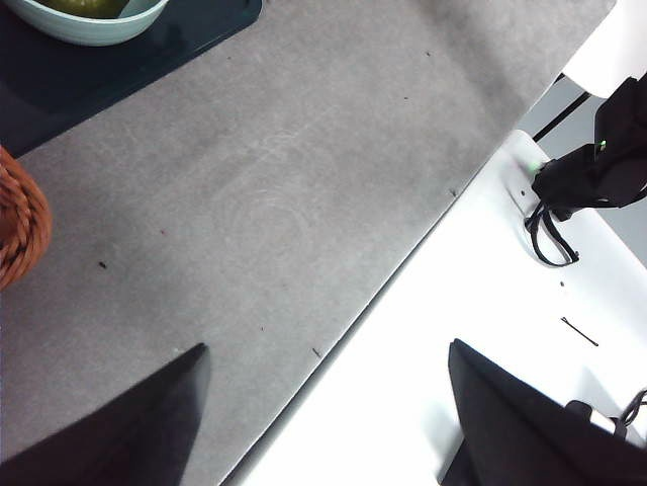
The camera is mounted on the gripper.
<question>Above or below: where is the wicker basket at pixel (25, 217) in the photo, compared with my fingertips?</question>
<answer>above</answer>
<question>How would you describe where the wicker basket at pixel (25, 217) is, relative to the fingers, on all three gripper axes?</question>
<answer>0.154 metres left, 0.002 metres up, 0.116 metres forward</answer>
